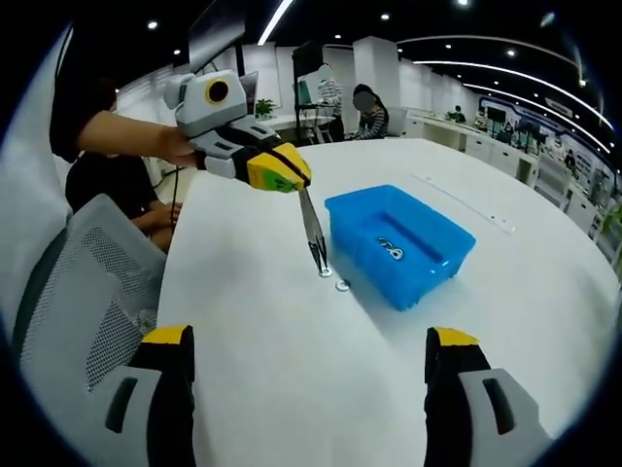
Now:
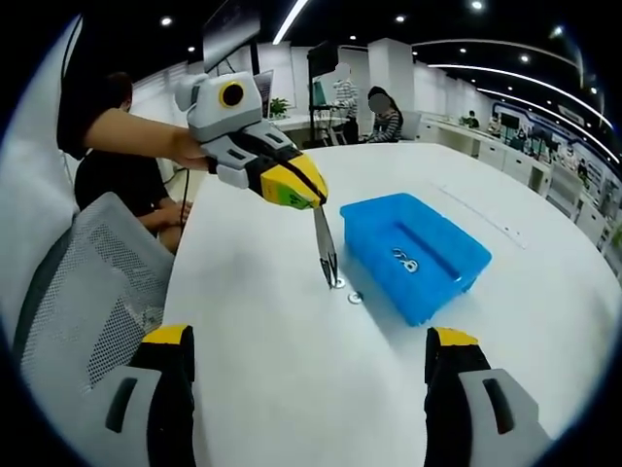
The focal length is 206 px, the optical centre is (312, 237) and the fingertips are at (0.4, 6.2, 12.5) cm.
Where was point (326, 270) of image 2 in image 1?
[316, 254]
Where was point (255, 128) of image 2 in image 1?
[240, 122]
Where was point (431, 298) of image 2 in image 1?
[417, 284]
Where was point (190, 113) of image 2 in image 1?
[178, 111]
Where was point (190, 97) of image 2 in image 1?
[178, 95]
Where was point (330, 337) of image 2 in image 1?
[321, 324]
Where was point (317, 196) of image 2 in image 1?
[301, 178]
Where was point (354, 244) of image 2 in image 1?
[339, 235]
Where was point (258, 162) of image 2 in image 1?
[244, 151]
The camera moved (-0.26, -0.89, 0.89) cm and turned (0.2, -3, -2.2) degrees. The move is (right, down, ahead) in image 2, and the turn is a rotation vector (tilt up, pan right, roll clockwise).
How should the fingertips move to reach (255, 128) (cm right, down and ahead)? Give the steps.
Same point in image 1: (240, 122)
Lens distortion: too large to triangulate
Depth: about 19.4 cm
Right of the camera: about -6.2 cm
Down from the camera: about -11.8 cm
Offset = (right, down, depth) - fingertips = (-6.2, -11.8, 19.4) - (0.4, 6.2, 12.5) = (-6.6, -18.0, 6.9) cm
Between the fingers? no
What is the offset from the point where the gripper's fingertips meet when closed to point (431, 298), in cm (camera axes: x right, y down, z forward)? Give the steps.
Same point in image 1: (417, 284)
Lens distortion: too large to triangulate
Depth: about 14.3 cm
Right of the camera: about 9.7 cm
Down from the camera: about 5.0 cm
Offset = (right, down, depth) - fingertips = (9.7, 5.0, 14.3) - (0.4, 6.2, 12.5) = (9.3, -1.2, 1.8) cm
Between the fingers? no
